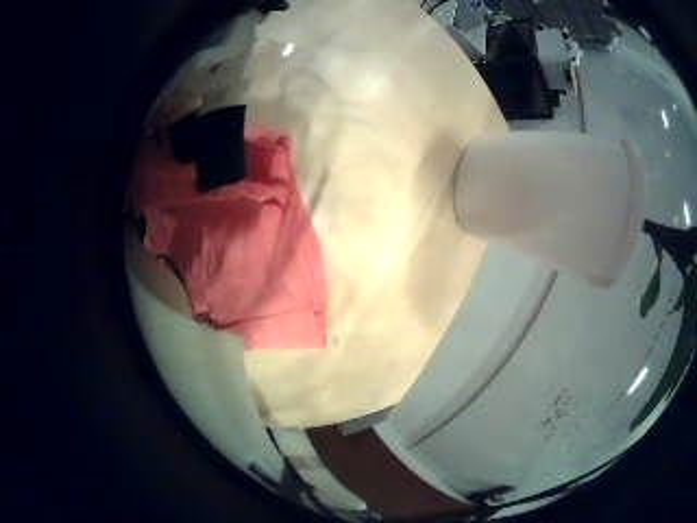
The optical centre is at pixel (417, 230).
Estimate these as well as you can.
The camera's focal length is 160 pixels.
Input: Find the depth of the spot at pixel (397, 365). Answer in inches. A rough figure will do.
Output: 10in
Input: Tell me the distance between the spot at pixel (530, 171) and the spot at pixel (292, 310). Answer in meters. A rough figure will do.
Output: 0.25m
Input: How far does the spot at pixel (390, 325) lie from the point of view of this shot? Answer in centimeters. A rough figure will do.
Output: 21cm
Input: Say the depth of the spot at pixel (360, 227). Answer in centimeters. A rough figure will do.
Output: 15cm
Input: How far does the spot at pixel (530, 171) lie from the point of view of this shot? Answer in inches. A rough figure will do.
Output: 5in
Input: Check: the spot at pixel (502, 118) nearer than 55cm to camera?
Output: Yes
